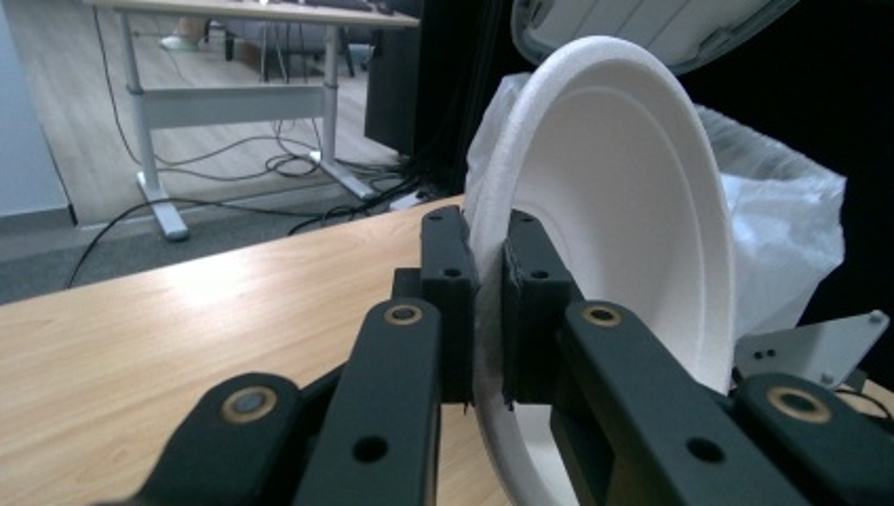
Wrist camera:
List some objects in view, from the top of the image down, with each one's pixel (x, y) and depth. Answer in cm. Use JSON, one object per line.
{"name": "white standing desk", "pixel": [157, 108], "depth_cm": 164.8}
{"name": "black cable", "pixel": [422, 163], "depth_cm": 217.8}
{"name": "black cable", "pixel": [273, 165], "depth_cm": 215.5}
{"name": "black cable", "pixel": [391, 167], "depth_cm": 236.1}
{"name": "black cable", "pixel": [384, 197], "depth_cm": 204.8}

